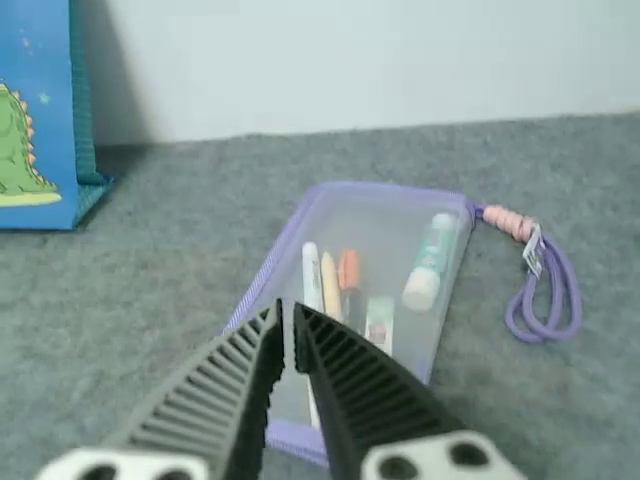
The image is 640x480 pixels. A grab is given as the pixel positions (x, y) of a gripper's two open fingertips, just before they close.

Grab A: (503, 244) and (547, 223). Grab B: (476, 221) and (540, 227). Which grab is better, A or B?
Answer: A

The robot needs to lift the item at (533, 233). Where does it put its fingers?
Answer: [[499, 245], [535, 214]]

